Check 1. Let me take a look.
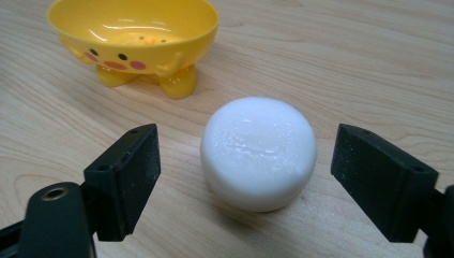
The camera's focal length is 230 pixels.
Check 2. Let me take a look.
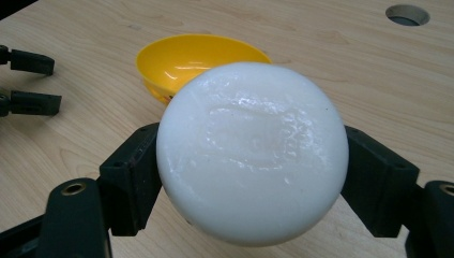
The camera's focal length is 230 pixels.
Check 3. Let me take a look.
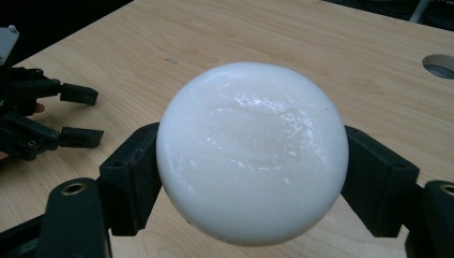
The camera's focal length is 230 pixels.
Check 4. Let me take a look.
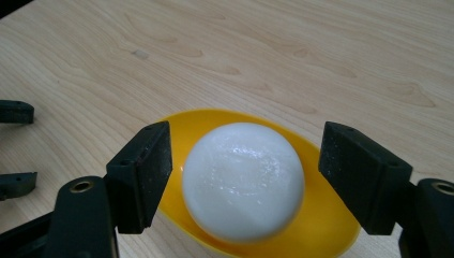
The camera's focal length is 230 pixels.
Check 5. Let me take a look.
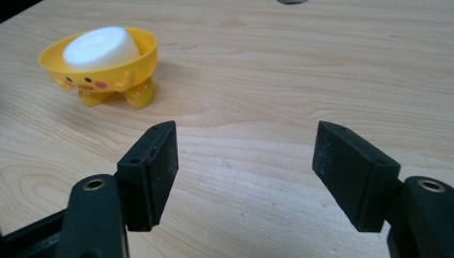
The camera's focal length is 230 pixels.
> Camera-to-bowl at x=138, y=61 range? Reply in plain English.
The bowl at x=138, y=61 lies at roughly 0.202 meters from the camera.
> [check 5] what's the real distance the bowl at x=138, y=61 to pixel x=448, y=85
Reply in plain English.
The real-world distance between the bowl at x=138, y=61 and pixel x=448, y=85 is approximately 0.273 meters.
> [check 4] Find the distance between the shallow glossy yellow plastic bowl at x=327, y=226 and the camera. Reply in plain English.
The shallow glossy yellow plastic bowl at x=327, y=226 has a depth from the camera of 0.119 meters.
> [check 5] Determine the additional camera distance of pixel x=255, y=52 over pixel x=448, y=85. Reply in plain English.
Pixel x=255, y=52 is farther from the camera than pixel x=448, y=85 by 0.071 meters.
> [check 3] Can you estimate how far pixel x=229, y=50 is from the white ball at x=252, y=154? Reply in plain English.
Between the white ball at x=252, y=154 and pixel x=229, y=50, the distance is 0.311 meters.
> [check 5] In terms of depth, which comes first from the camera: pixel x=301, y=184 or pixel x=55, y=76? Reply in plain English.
Between pixel x=301, y=184 and pixel x=55, y=76, the one that comes first in depth is pixel x=301, y=184.
